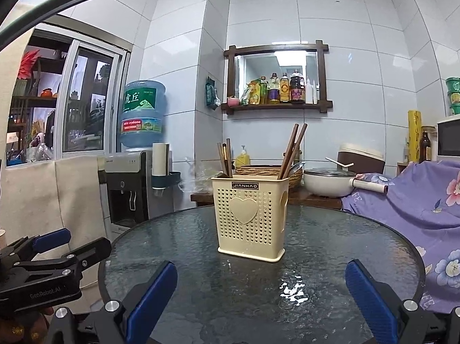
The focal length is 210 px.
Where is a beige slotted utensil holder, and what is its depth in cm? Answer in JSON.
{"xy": [250, 204], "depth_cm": 37.9}
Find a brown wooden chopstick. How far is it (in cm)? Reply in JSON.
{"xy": [290, 146], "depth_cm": 40.1}
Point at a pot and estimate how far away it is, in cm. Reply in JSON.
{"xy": [329, 182], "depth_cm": 96.4}
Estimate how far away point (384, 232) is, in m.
0.527
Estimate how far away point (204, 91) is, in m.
1.154
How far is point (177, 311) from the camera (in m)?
0.238
